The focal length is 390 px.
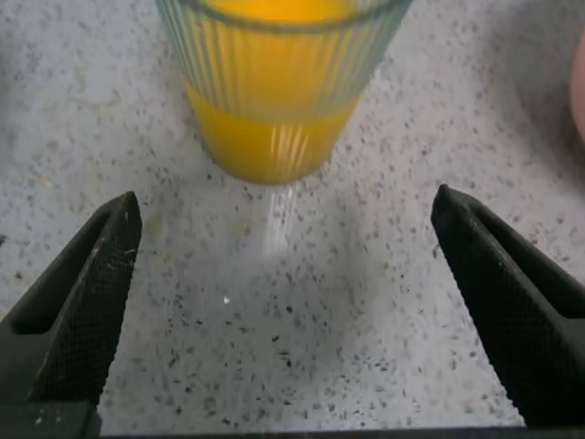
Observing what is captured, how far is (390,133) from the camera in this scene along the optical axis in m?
0.211

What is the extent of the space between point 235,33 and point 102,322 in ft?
0.252

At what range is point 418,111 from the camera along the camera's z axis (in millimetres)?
218

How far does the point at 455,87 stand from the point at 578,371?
0.620 feet

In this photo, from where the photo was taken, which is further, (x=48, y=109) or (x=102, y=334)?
(x=48, y=109)

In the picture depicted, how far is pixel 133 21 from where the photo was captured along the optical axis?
22.2 cm

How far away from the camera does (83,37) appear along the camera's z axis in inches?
8.55

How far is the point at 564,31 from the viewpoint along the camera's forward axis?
0.814 feet

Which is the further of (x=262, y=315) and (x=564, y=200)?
(x=564, y=200)

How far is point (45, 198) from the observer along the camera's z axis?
0.183m

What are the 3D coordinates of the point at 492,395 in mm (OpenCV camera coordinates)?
(84, 74, 173)

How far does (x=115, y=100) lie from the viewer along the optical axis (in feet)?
0.673

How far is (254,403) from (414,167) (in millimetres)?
136

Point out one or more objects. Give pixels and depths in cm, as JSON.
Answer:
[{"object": "cup", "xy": [271, 84], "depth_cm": 11.5}]

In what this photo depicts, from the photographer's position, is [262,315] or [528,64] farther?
[528,64]

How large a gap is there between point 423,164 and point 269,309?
0.351 ft

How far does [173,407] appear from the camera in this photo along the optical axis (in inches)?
6.23

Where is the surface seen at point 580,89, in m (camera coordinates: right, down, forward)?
(0.128, -0.058, 0.187)
